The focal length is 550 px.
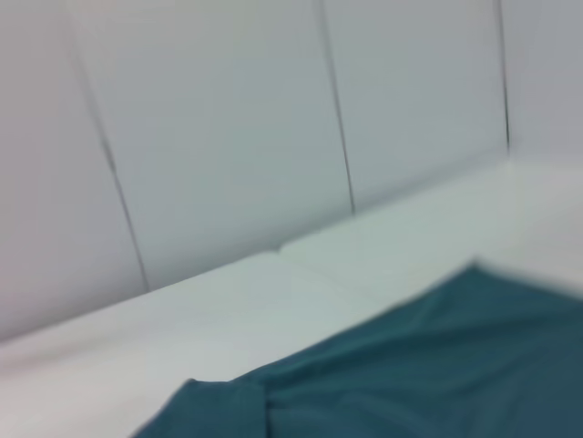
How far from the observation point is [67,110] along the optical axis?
33.27 inches

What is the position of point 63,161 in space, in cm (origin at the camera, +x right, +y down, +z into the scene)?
(-36.0, -9.3, 85.9)

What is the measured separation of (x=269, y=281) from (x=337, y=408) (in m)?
0.364

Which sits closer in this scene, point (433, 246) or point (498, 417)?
point (498, 417)

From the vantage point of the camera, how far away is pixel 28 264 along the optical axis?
86.8cm

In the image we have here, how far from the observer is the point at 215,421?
19.23 inches

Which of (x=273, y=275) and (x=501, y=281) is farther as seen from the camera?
(x=273, y=275)

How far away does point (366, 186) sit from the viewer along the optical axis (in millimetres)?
1126

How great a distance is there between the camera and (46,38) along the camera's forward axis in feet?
2.645

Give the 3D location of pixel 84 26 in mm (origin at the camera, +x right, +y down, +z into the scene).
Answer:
(-316, -290, 829)

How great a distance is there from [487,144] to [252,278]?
667 mm

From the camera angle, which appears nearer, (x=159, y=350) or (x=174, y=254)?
(x=159, y=350)

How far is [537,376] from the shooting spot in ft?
1.589

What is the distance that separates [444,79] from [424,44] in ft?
0.290

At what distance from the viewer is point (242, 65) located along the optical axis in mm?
957

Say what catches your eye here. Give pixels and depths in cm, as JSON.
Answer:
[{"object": "shirt", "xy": [410, 365], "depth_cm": 52.7}]

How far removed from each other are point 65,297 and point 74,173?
0.204 m

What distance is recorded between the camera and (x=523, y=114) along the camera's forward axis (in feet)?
3.880
